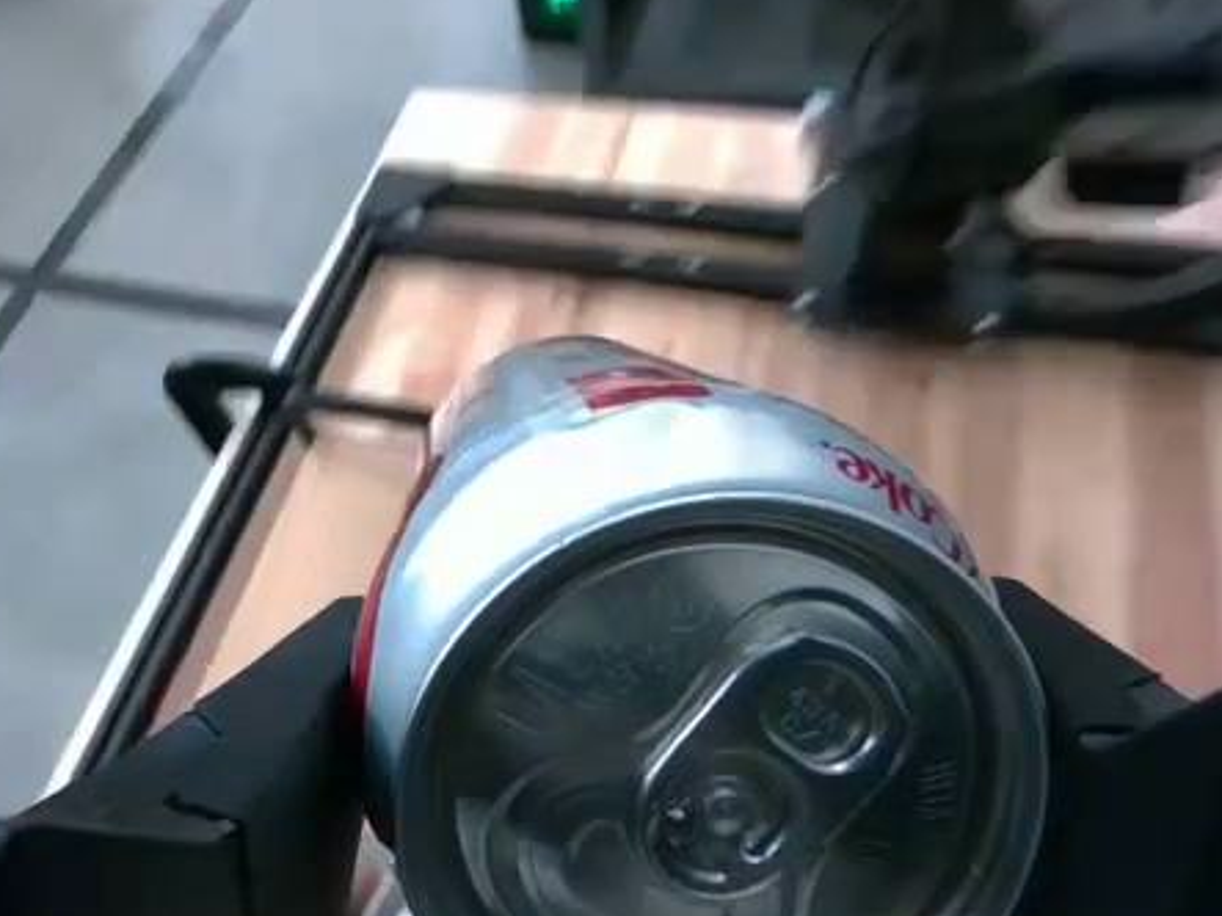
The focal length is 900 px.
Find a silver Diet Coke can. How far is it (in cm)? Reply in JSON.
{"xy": [702, 674], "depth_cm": 7.5}
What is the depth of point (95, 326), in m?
1.91
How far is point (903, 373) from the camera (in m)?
0.55
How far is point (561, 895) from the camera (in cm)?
7.8
